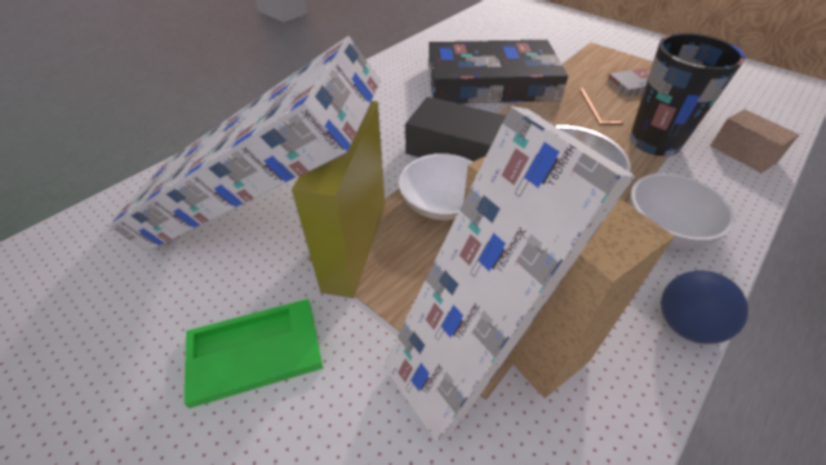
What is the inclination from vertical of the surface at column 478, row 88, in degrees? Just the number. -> 0
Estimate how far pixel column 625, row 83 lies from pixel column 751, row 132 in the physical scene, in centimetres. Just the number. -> 16.9
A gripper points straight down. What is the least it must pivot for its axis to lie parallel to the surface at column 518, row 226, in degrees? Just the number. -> 25
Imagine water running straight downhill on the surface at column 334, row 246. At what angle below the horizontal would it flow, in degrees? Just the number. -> 90
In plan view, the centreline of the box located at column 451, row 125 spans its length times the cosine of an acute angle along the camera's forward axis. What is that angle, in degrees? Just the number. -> 66
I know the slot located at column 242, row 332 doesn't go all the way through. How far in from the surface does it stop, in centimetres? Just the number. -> 0.8
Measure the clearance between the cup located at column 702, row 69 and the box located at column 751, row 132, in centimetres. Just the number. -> 3.2
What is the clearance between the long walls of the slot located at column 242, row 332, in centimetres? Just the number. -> 2.2
